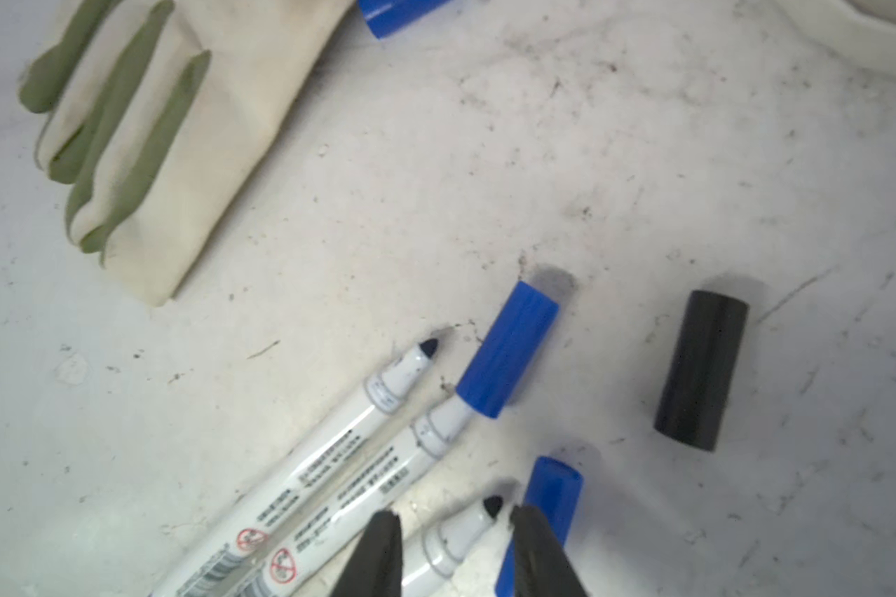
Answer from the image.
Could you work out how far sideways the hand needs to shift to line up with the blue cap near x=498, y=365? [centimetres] Best guess: 1.4 cm right.
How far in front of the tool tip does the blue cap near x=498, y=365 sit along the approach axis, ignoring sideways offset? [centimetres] 3.7 cm or so.
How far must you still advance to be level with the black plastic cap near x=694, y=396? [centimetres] 2.3 cm in the pointing direction.
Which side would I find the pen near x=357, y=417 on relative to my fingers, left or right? Going by the photo, left.
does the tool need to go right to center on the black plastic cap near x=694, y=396 Yes
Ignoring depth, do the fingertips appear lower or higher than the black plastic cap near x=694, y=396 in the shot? In the shot, the fingertips appear lower than the black plastic cap near x=694, y=396.
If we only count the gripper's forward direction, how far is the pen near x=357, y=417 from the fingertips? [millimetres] I'd say 40 mm.
